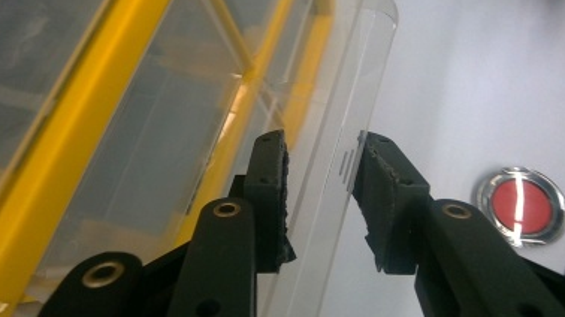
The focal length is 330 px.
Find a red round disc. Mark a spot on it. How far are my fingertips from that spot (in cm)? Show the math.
Where the fingertips would meet: at (320, 159), depth ≈ 11.4 cm
Red round disc: at (531, 214), depth ≈ 24.9 cm
Forward = object depth − fingertip depth = 24.9 − 11.4 = 13.5 cm
Right of the fingertips ≈ 17.5 cm
Down from the fingertips ≈ 5.2 cm
Straight-line distance = √(forward² + right² + down²) = √(13.5² + 17.5² + 5.2²) = 22.7 cm
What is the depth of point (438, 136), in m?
0.285
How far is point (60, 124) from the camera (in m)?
0.088
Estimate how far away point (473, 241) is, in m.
0.062
